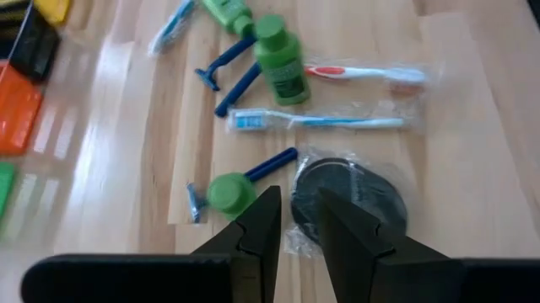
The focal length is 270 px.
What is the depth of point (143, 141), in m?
0.314
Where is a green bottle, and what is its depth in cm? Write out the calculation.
Position in the image: (229, 193)
Edges: (215, 209), (246, 178)
Size in the image = sqrt((246 - 215)^2 + (209 - 178)^2) = 44 px
Real size ≈ 2.8 cm
Distance from the camera = focal length * real size / size in the image = 270 * 2.8 / 44 = 17.2 cm
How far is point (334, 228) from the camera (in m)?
0.078
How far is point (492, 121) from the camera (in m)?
0.237
